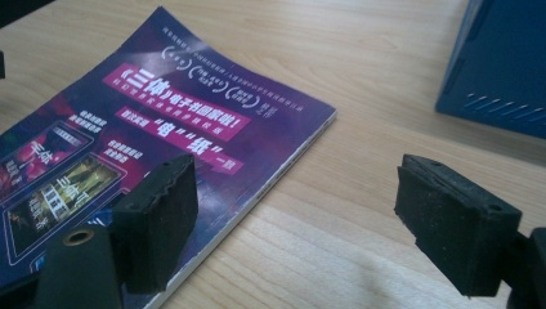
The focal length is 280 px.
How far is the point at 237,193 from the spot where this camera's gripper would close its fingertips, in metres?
0.052

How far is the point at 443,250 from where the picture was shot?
7.3 cm

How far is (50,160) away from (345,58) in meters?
0.230

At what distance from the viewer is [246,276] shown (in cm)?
13.5

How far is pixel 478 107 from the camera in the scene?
6.61 inches

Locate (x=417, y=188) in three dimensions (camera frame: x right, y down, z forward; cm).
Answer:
(4.2, 1.0, 8.0)

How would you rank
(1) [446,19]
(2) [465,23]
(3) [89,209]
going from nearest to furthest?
1. (3) [89,209]
2. (2) [465,23]
3. (1) [446,19]

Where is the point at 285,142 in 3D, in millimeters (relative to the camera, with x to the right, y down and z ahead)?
(8, -7, 172)

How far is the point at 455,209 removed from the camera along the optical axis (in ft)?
0.224

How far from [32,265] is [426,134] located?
9.00 inches

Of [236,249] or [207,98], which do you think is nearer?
[236,249]

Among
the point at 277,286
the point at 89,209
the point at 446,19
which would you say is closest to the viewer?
the point at 277,286

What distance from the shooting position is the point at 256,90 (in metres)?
0.204

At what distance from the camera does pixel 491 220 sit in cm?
6.0

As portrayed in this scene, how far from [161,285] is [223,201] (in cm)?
8.8

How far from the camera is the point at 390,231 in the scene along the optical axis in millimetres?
140

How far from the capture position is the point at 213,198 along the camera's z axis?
0.153 metres

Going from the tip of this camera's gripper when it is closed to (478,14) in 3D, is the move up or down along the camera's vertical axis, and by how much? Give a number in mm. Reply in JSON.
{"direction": "up", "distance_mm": 75}

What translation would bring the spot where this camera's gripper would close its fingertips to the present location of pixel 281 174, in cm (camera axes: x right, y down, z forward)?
(-0.4, 0.5, 5.2)

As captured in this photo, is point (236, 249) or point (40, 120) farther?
point (40, 120)

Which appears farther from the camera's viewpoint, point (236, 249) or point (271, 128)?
point (271, 128)

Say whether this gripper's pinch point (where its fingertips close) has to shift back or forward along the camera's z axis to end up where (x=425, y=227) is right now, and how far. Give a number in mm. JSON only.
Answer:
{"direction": "back", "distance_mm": 33}

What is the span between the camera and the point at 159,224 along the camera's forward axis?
0.197ft

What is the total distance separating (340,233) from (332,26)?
206mm

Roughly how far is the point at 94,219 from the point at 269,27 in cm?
22.7

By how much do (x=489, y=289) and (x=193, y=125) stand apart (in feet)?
0.557

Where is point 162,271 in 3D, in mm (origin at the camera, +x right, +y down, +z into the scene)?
(-25, 27, 64)
